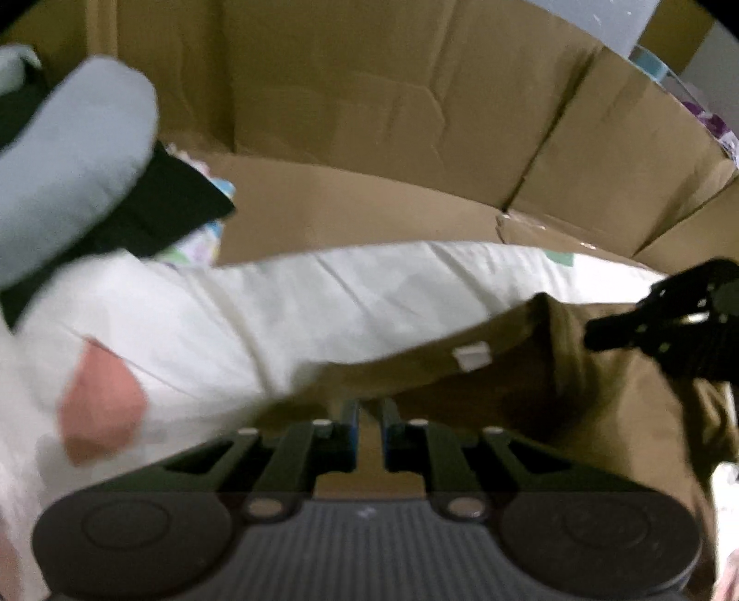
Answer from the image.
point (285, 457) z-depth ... 8.0 cm
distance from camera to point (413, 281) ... 24.4 cm
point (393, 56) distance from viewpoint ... 20.3 cm
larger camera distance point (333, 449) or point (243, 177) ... Point (243, 177)
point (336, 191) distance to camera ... 29.1 cm
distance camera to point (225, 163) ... 28.8 cm
